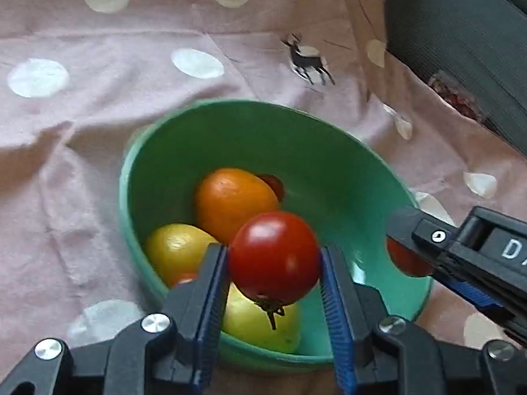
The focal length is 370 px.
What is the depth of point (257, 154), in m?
0.291
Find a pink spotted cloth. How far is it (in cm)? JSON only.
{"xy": [25, 24], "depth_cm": 34.2}
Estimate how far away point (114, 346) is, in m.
0.068
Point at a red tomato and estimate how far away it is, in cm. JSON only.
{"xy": [276, 251], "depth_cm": 11.5}
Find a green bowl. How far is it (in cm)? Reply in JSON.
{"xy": [338, 184], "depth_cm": 30.0}
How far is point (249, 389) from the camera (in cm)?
18.0
